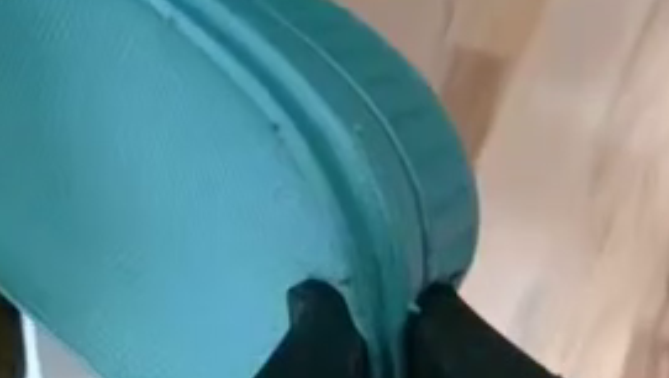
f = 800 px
How far is point (529, 198) from where the picture was taken? Tell me briefly. Answer: Point (529, 198) appears at a camera distance of 0.366m.
How far is point (596, 80) from where the picture was taken? Tell me briefly. Answer: Point (596, 80) appears at a camera distance of 0.354m.
How far is point (576, 70) from where the picture was taken? Tell me briefly. Answer: Point (576, 70) appears at a camera distance of 0.358m.
How far is point (467, 109) from where the picture was taken? Tell me briefly. Answer: Point (467, 109) appears at a camera distance of 0.379m.
How far is point (633, 45) from where the picture was taken? Tell me briefly. Answer: Point (633, 45) appears at a camera distance of 0.347m.
How far is point (490, 87) from where the picture was taken? Tell me briefly. Answer: Point (490, 87) appears at a camera distance of 0.375m.
I'd like to know the distance between point (467, 109) and point (576, 70). Tell me briefly. Answer: The real-world distance between point (467, 109) and point (576, 70) is approximately 0.052m.
Length of the straight line joining point (596, 80) and point (633, 45)? Tell me briefly. Answer: Point (596, 80) and point (633, 45) are 0.021m apart.
